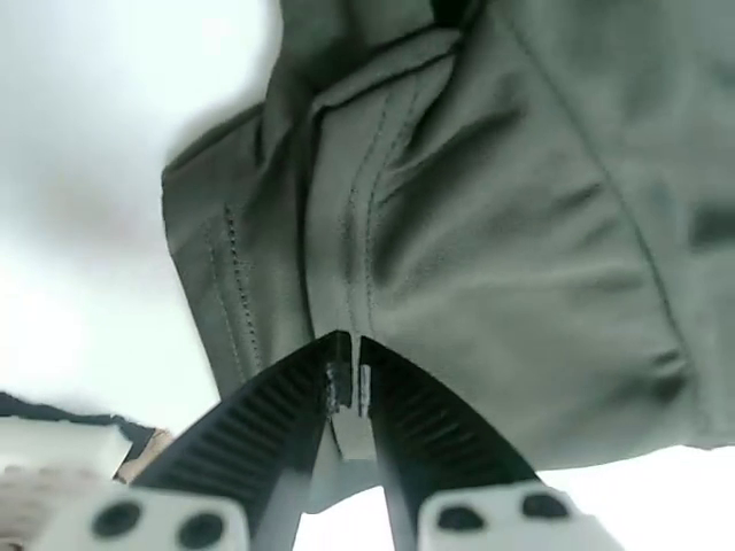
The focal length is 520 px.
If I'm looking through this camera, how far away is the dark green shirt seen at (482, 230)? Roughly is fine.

13 cm.

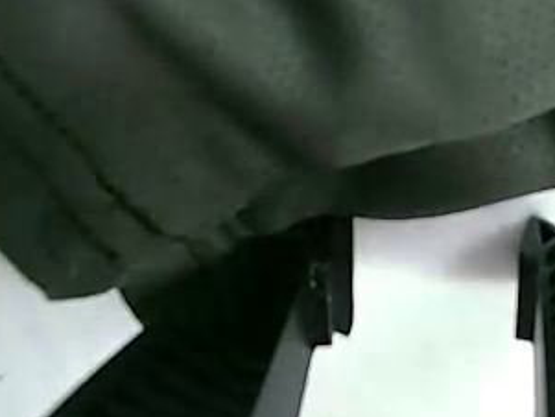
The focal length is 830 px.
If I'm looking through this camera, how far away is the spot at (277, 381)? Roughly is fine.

10 cm.

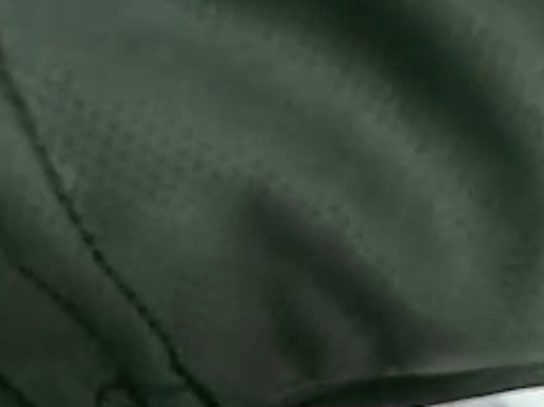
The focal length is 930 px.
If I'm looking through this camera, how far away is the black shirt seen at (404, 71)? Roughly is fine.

10 cm.

